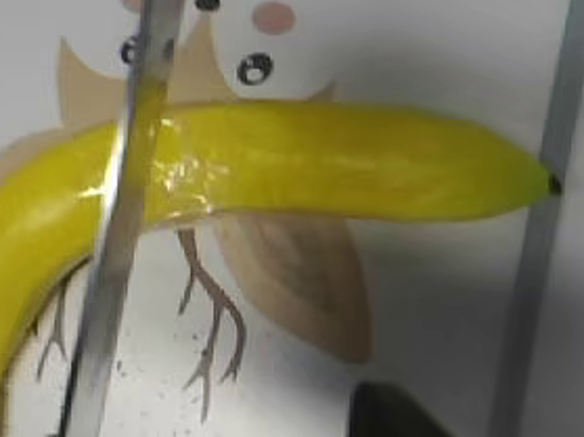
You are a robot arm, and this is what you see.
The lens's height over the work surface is 0.309 meters.
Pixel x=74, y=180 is 0.033 meters above the work surface.
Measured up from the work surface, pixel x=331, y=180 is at 0.035 meters.
